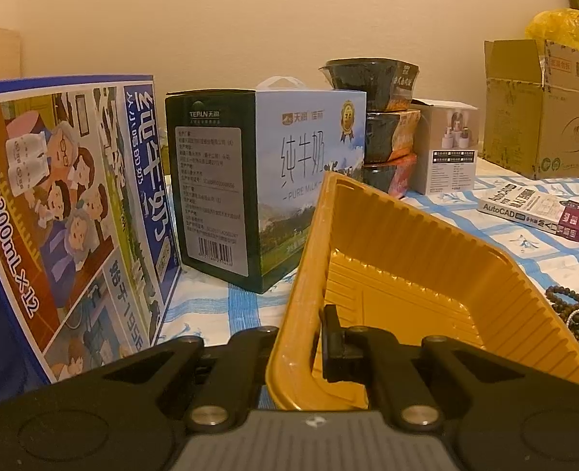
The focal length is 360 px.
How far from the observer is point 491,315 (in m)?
0.278

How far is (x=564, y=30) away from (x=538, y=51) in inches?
21.14

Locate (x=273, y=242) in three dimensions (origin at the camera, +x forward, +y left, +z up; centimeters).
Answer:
(35.9, 1.6, -0.6)

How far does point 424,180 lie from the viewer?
656mm

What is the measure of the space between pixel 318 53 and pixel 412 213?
0.962 m

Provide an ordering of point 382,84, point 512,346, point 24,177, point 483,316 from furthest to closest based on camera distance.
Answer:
point 382,84, point 483,316, point 512,346, point 24,177

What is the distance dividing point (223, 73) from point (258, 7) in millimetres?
248

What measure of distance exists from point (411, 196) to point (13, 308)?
655 millimetres

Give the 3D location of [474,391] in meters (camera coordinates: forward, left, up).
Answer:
(0.062, -0.037, -0.033)

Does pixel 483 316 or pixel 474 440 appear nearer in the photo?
pixel 474 440

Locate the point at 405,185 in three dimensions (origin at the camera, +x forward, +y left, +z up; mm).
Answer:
(653, -219, 94)

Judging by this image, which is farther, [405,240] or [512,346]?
[405,240]

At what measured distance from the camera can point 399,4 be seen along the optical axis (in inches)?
40.70

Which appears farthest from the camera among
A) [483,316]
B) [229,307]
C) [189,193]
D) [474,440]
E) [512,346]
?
[189,193]

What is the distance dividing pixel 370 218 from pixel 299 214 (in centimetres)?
9.6

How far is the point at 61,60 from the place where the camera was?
0.931 meters

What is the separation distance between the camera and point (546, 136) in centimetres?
76.6

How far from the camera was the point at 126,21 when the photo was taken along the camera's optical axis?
92.8cm

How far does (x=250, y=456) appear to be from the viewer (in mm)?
50

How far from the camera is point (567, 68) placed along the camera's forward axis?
0.685 m

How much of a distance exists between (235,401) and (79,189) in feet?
0.550

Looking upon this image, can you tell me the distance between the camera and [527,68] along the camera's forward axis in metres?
0.743
